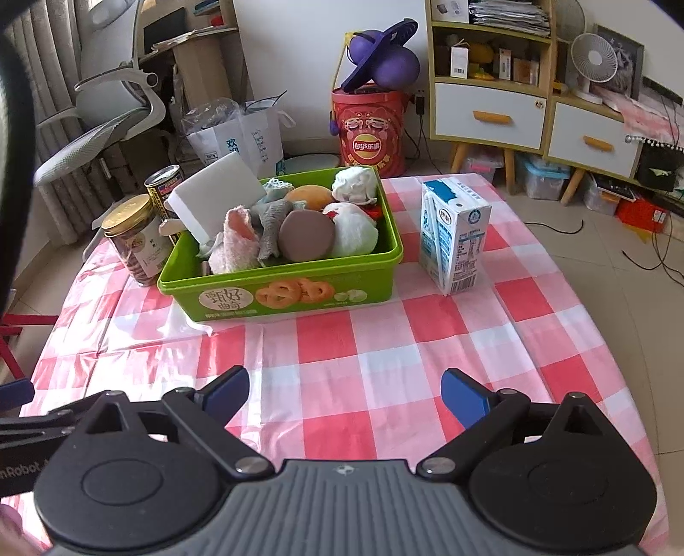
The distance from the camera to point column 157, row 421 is 3.0 inches.
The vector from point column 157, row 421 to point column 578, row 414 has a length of 4.9 inches.
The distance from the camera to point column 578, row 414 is 2.8 inches.
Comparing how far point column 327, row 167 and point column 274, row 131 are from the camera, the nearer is point column 274, row 131.
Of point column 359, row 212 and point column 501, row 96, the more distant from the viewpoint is point column 501, row 96.
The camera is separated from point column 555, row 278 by 12.7 inches.
